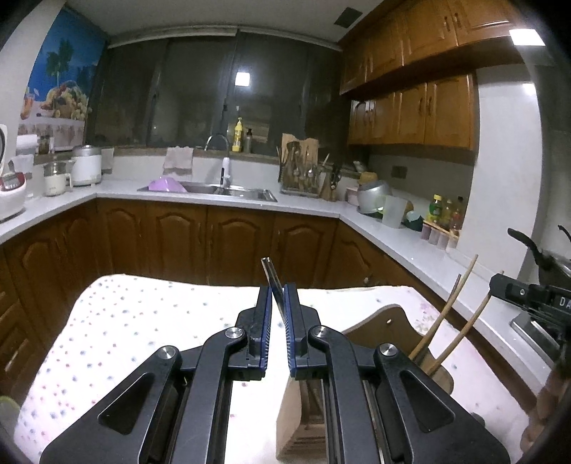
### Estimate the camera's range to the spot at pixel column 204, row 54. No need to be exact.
Looks like 1.3 metres.

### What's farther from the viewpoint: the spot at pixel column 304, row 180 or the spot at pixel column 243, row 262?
That's the spot at pixel column 304, row 180.

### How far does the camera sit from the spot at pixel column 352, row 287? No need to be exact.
Estimated at 1.0 metres.

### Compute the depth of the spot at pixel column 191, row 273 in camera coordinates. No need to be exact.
It's 1.2 metres away.

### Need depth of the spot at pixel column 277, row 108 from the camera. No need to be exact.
Roughly 1.6 metres.

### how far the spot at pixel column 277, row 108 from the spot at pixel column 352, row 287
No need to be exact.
roughly 1.5 metres

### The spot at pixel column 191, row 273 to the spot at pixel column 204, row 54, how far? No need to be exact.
My estimate is 1.8 metres.

